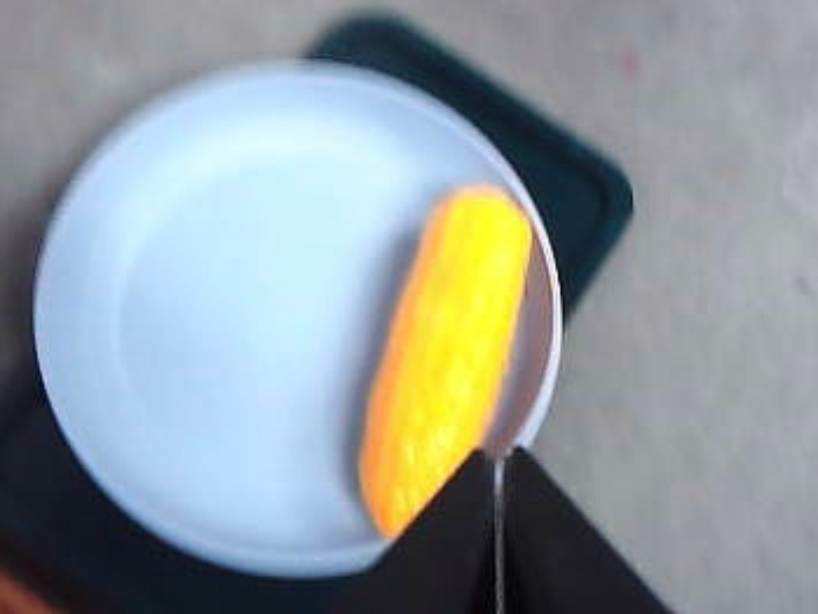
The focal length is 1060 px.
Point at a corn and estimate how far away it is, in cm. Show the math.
Location: (432, 394)
Endpoints: (384, 345), (499, 379)
Size in the image = sqrt((499 - 384)**2 + (379 - 345)**2) = 120 px
True size ~ 4.8 cm
Distance = focal length * true size / size in the image = 1060 * 4.8 / 120 = 42.4 cm
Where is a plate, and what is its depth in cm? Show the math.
Location: (230, 244)
Endpoints: (84, 466), (496, 153)
Size in the image = sqrt((496 - 84)**2 + (466 - 153)**2) = 517 px
True size ~ 20.5 cm
Distance = focal length * true size / size in the image = 1060 * 20.5 / 517 = 42.0 cm
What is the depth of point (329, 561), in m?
0.389
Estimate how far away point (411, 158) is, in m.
0.480
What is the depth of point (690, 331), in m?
0.482
